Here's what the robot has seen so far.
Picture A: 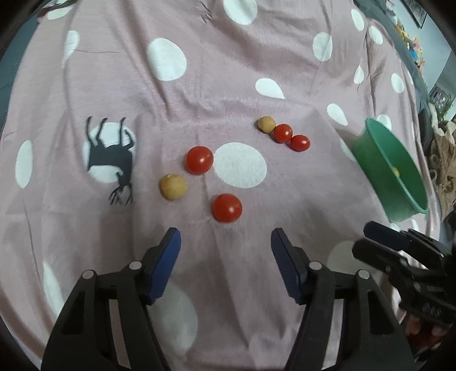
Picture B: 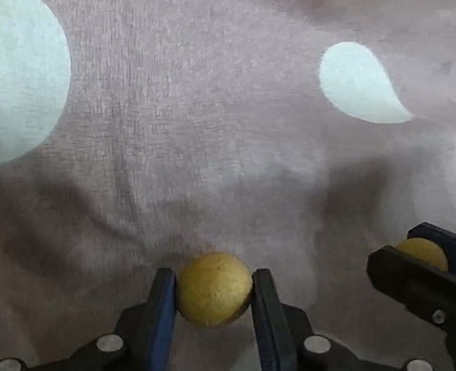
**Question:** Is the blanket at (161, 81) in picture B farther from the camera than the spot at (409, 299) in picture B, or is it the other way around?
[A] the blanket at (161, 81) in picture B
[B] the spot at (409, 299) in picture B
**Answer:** [A] the blanket at (161, 81) in picture B

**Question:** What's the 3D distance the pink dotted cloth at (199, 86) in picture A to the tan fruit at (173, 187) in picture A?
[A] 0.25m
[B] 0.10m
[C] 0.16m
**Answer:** [C] 0.16m

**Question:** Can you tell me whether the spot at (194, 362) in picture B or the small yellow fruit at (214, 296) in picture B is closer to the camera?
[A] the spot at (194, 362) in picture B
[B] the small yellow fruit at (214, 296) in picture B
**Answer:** [B] the small yellow fruit at (214, 296) in picture B

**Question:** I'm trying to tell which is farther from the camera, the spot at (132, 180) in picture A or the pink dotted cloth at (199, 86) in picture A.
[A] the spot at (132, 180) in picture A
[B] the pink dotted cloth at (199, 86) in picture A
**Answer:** [B] the pink dotted cloth at (199, 86) in picture A

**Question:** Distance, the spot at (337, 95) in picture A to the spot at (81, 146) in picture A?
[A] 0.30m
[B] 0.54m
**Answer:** [B] 0.54m

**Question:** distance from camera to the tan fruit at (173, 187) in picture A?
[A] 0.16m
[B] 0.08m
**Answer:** [A] 0.16m

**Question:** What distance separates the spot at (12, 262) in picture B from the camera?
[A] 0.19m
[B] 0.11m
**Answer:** [B] 0.11m

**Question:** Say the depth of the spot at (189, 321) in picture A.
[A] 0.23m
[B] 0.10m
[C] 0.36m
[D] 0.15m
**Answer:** [B] 0.10m

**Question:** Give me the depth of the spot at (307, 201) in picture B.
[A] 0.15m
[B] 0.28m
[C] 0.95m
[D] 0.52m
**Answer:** [A] 0.15m

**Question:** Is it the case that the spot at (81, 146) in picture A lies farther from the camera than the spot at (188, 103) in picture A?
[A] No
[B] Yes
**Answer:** [A] No

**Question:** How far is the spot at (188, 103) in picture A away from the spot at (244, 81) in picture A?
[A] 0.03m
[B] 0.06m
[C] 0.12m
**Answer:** [C] 0.12m

